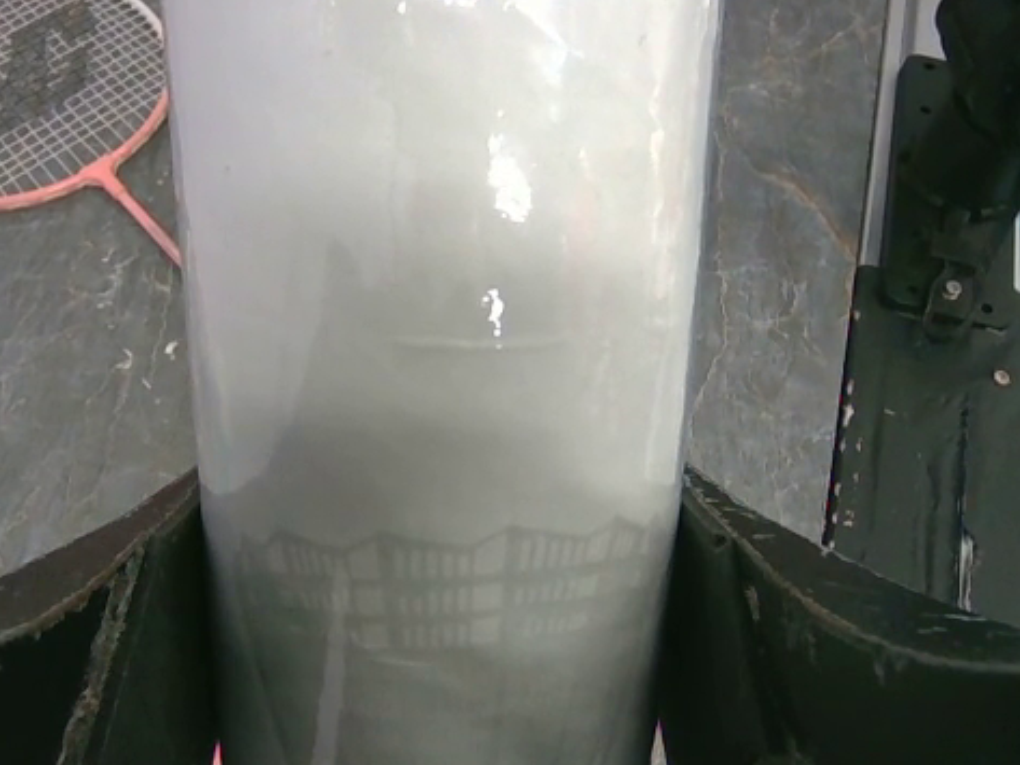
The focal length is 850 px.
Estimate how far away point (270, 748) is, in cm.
10.1
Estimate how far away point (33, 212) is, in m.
0.50
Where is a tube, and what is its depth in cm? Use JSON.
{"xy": [445, 44], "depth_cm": 7.6}
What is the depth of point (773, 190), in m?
0.51
